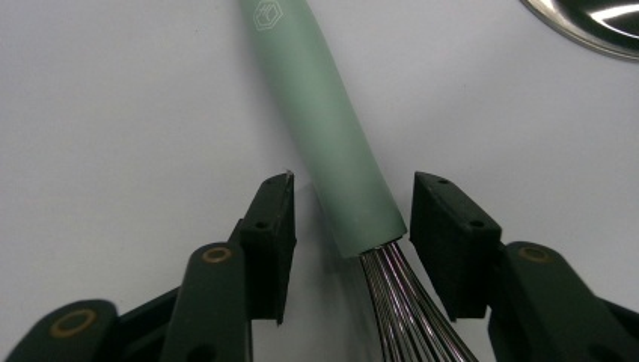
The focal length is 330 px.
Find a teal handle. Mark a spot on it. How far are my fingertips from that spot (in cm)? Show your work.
Where the fingertips would meet: at (349, 199), depth ≈ 11.2 cm
Teal handle: at (366, 223), depth ≈ 9.6 cm
Ahead = object depth - fingertip depth = 9.6 - 11.2 = -1.6 cm
Right of the fingertips ≈ 0.4 cm
Down from the fingertips ≈ 0.6 cm
Total distance = sqrt(ahead^2 + right^2 + down^2) = sqrt((-1.6)^2 + 0.4^2 + 0.6^2) = 1.8 cm
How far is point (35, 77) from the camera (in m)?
0.126
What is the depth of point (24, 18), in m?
0.129
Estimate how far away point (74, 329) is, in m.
0.051
